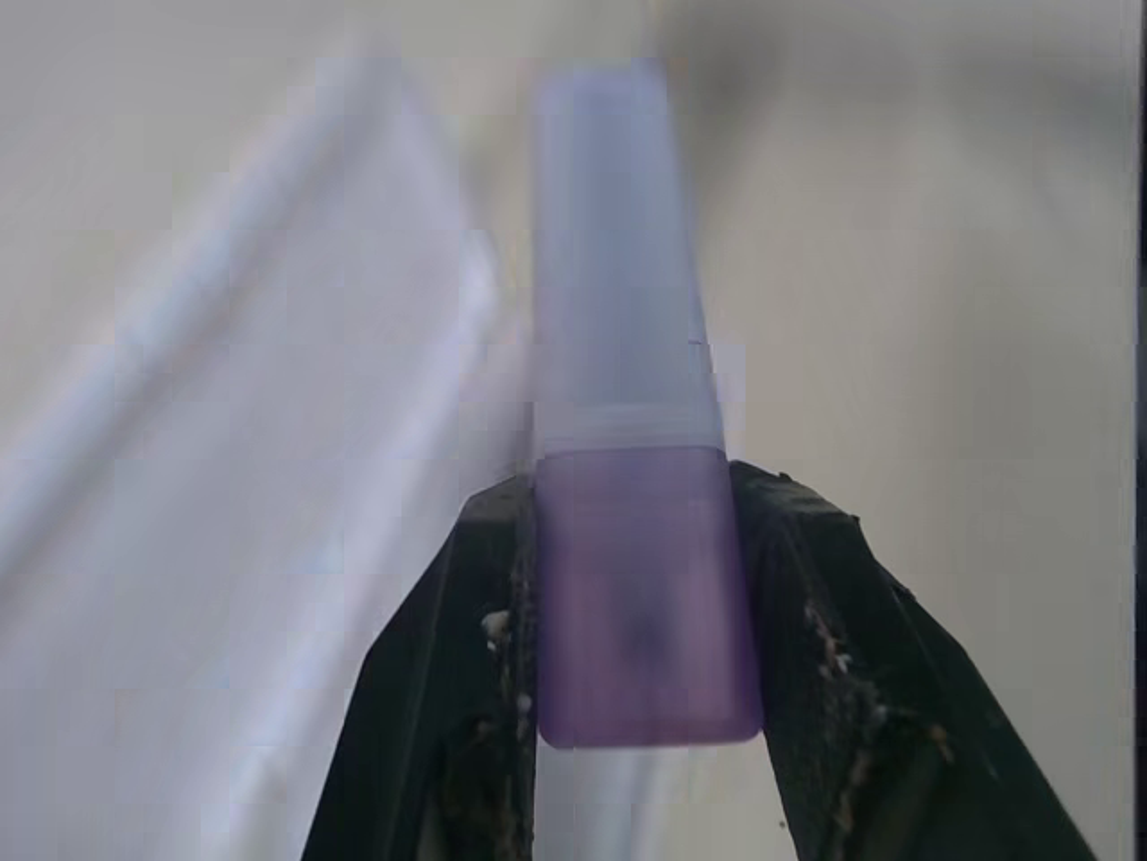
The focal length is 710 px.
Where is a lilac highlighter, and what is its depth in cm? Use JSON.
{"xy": [647, 662], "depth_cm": 7.9}
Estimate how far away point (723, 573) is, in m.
0.08
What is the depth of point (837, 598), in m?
0.07
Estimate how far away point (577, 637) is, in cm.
8.2
